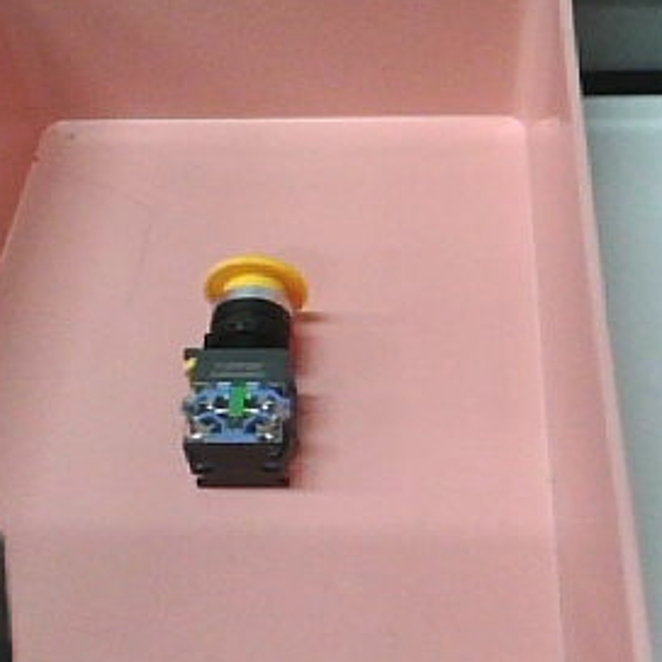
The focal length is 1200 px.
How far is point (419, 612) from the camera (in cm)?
38.0
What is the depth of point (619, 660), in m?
0.281
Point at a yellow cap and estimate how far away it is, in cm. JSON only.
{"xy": [242, 271], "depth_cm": 43.6}
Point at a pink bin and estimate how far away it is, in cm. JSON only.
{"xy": [393, 646], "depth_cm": 37.3}
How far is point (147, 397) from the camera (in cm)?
44.3
